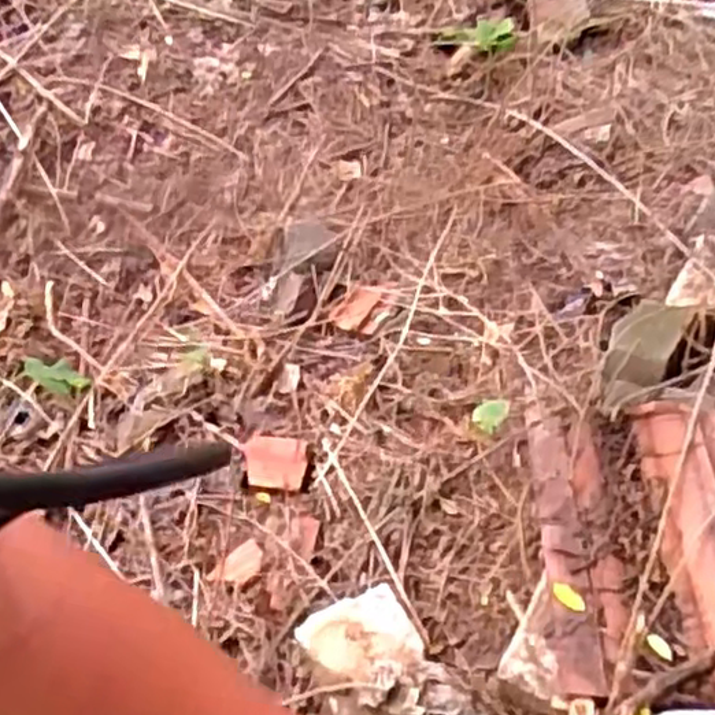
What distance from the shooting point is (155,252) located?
150.0cm

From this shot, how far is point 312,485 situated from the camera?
1.162 meters

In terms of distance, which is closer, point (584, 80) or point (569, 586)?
point (569, 586)

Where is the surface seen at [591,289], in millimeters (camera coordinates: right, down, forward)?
(315, -95, 1260)

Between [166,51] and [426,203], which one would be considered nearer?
[426,203]

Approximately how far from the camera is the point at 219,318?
4.660 feet

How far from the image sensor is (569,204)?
4.752 ft

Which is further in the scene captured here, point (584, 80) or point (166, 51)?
point (166, 51)

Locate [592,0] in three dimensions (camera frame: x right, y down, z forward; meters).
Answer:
(0.448, -0.694, 1.761)

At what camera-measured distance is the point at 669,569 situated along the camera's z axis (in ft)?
3.084

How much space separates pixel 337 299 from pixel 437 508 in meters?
0.399

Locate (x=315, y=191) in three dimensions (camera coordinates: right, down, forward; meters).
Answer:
(-0.080, -0.305, 1.610)

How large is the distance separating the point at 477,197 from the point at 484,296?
0.670 feet

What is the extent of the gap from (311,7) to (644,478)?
57.34 inches

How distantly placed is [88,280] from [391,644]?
2.742ft

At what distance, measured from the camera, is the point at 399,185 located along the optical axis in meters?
1.554

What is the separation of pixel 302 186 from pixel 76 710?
4.679ft

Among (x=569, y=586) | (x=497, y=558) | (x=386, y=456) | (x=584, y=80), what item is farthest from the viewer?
(x=584, y=80)

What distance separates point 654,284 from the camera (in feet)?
4.136

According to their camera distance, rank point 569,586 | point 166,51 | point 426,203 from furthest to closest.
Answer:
point 166,51 → point 426,203 → point 569,586

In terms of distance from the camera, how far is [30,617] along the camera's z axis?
0.907 feet

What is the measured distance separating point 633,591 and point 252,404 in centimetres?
55.9

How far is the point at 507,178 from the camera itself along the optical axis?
4.933 feet
